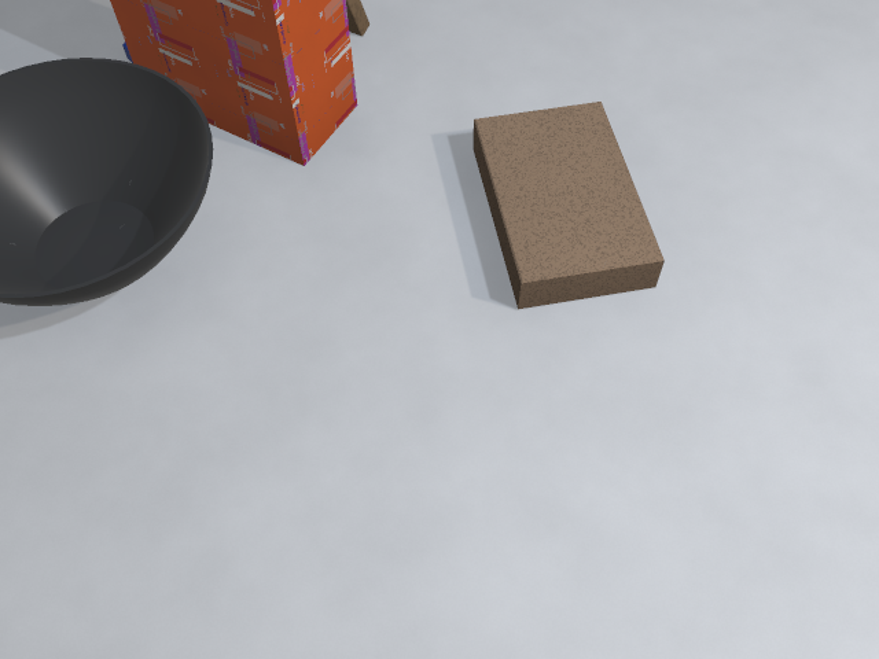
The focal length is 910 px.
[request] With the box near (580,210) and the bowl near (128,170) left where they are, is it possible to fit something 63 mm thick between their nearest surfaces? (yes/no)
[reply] yes
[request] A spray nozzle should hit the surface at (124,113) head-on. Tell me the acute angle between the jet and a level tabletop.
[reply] 33°
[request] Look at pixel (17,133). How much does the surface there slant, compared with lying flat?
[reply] 56°
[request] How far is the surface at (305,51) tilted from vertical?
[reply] 0°
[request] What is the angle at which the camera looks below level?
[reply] 58°
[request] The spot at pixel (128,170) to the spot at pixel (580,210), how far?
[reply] 233 mm
